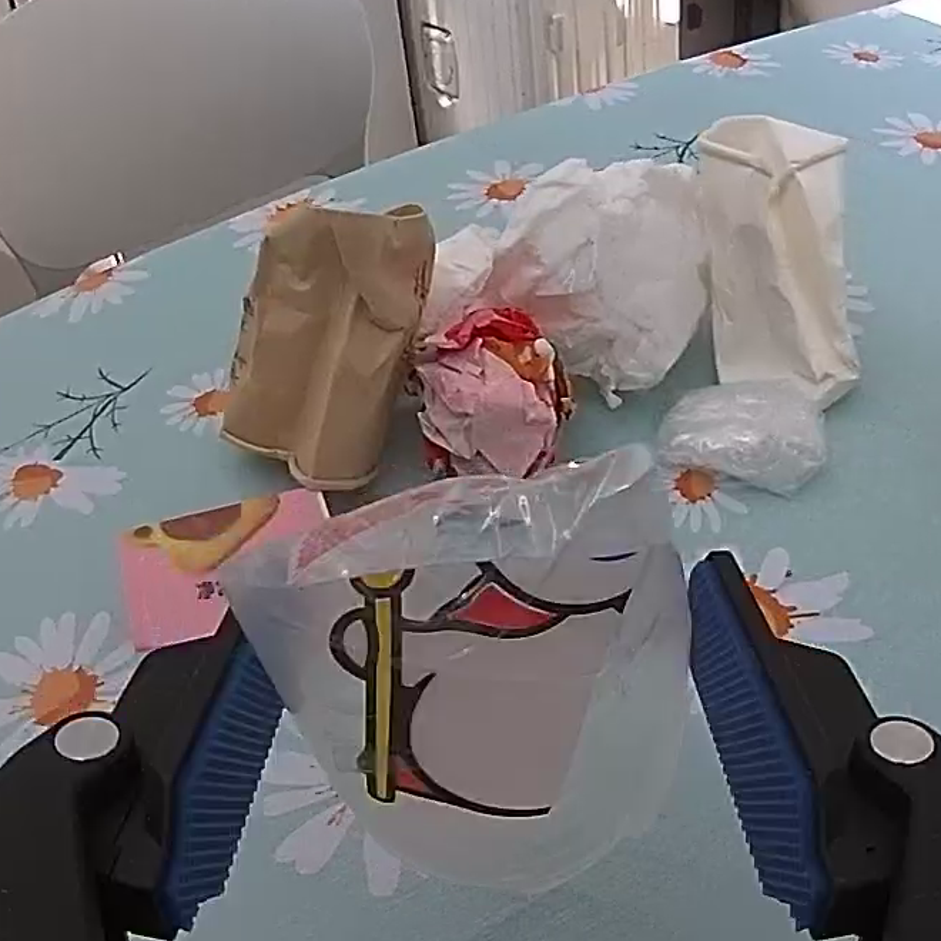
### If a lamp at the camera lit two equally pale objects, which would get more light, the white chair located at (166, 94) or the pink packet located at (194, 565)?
The pink packet.

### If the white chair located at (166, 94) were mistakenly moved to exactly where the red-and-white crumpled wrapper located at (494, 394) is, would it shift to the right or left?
Right.

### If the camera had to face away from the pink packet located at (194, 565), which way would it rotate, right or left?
Right.

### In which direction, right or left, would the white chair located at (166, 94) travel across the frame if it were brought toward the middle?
Right.

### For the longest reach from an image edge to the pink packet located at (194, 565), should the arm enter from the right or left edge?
Right.

